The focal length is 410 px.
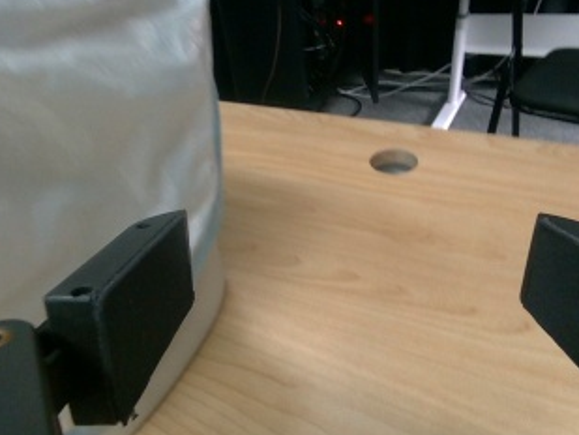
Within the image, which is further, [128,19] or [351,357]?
[351,357]

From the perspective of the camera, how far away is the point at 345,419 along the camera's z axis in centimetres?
22.5

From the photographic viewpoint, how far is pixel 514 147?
1.351 feet

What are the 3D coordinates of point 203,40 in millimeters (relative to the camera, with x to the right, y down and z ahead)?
(-38, -80, 185)

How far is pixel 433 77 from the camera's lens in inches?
80.89

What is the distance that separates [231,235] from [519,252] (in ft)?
0.773

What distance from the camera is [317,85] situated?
192.9cm

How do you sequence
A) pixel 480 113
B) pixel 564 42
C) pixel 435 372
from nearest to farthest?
pixel 435 372 → pixel 564 42 → pixel 480 113

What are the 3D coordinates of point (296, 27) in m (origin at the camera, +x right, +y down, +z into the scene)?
(0.030, -0.718, 1.530)

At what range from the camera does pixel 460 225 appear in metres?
0.332

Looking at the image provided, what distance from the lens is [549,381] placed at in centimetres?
22.1

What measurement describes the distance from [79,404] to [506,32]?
1897mm

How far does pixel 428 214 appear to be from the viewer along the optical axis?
349 millimetres

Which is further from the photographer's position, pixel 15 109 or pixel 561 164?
pixel 561 164

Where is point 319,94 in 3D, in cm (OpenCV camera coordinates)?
(14.3, -57.8, 190.6)

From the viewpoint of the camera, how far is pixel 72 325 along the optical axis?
6.5 cm

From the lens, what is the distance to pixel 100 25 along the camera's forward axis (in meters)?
0.153

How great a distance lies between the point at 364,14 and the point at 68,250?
2071 millimetres

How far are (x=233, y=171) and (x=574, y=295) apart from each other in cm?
39.6

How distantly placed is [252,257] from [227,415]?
0.424ft

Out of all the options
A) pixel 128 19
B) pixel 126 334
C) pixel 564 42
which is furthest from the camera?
pixel 564 42

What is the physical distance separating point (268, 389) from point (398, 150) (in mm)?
290
